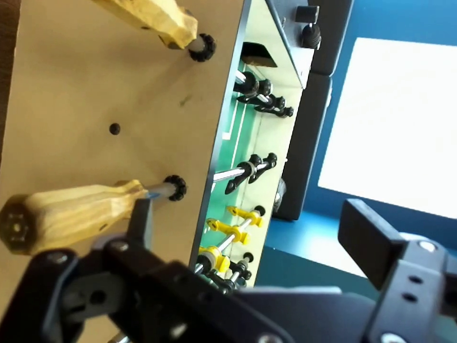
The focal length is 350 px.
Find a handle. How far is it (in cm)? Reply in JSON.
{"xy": [48, 219], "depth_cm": 18.5}
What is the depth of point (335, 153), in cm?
346.0
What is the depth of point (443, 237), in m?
3.103
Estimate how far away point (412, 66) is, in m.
3.083
